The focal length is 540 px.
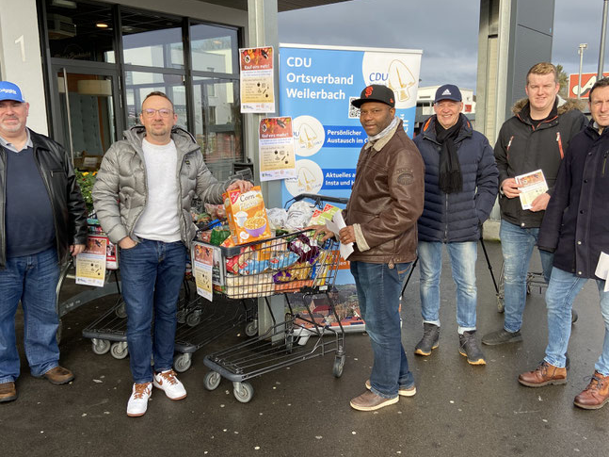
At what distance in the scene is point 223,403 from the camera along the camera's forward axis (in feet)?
11.7

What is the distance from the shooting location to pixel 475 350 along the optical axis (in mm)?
4138

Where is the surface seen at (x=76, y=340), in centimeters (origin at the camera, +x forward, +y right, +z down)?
(463, -196, 96)

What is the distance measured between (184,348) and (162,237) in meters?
1.04

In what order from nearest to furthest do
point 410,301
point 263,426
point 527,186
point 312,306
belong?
point 263,426 < point 527,186 < point 312,306 < point 410,301

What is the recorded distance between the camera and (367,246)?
3138 millimetres

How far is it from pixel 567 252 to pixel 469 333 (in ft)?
3.45

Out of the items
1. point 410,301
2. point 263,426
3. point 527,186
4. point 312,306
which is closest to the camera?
point 263,426

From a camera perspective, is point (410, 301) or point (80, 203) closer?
point (80, 203)

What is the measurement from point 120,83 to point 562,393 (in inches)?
349

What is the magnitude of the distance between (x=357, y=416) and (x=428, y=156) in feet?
6.39

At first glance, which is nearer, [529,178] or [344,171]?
[529,178]

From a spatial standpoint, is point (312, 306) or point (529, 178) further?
point (312, 306)

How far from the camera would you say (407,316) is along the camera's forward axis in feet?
17.2

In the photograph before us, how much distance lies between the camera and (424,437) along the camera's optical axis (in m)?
3.18

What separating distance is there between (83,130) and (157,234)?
6976 mm

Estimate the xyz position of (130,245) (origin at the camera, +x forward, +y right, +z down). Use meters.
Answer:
(3.31, -1.07, 0.10)

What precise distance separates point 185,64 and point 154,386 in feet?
28.6

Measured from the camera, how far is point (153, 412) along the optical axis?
3.46m

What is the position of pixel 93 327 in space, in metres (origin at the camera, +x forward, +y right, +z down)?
(4.58, -1.79, 0.84)

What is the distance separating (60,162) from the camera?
3822 millimetres

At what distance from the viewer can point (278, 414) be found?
3.43 m

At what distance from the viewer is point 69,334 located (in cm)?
477
